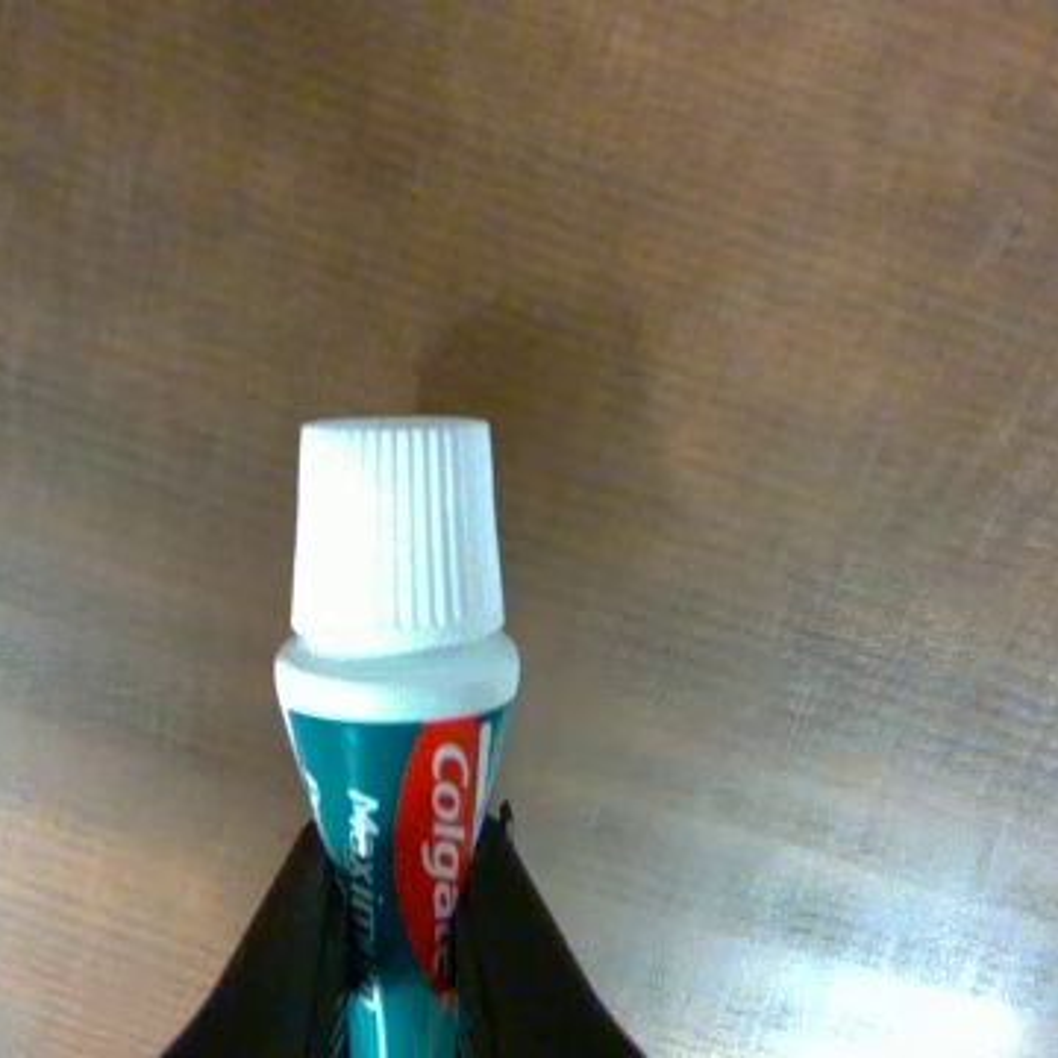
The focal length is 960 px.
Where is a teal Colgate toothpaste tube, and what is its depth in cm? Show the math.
Position in the image: (395, 665)
Endpoints: (289, 737), (506, 737)
Size in the image = 506 - 289 = 217 px
Real size: about 1.8 cm
Depth = focal length * real size / size in the image = 960 * 1.8 / 217 = 8.0 cm
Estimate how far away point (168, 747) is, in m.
0.107
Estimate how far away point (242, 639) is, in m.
0.104
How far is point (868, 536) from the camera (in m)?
0.097
